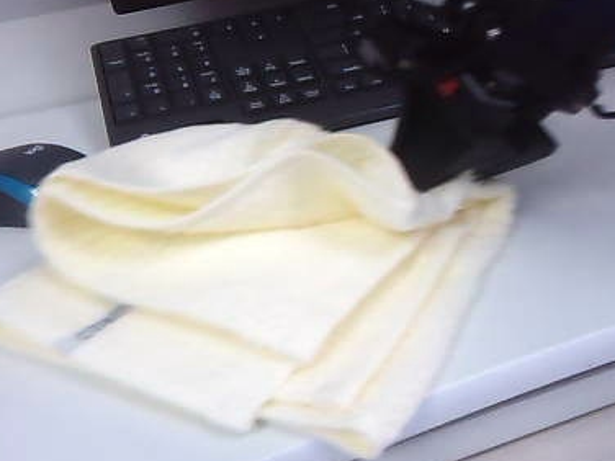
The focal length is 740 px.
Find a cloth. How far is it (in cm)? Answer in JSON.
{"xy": [239, 273], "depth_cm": 32.3}
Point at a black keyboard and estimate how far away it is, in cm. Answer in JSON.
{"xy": [272, 62], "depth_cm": 52.7}
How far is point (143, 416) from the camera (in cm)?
28.2
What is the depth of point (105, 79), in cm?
52.3
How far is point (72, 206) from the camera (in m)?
0.326
